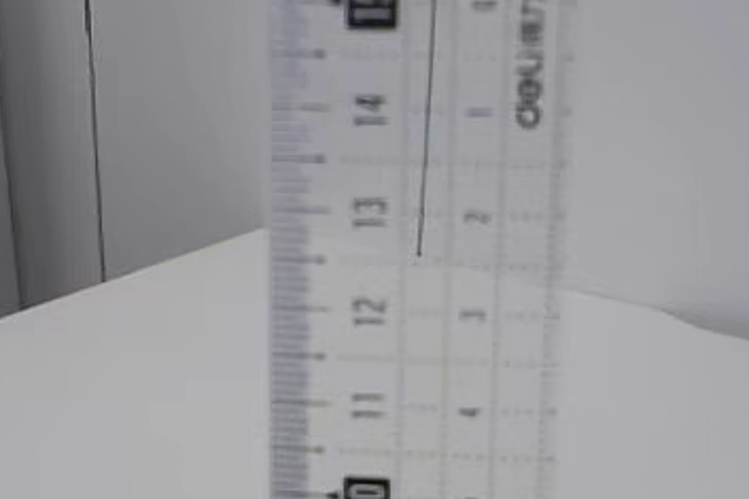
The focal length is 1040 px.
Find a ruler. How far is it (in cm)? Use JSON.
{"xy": [414, 368], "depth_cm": 10.8}
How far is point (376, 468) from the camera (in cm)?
10.9
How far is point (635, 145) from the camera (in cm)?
83.3
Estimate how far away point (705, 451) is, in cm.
63.8
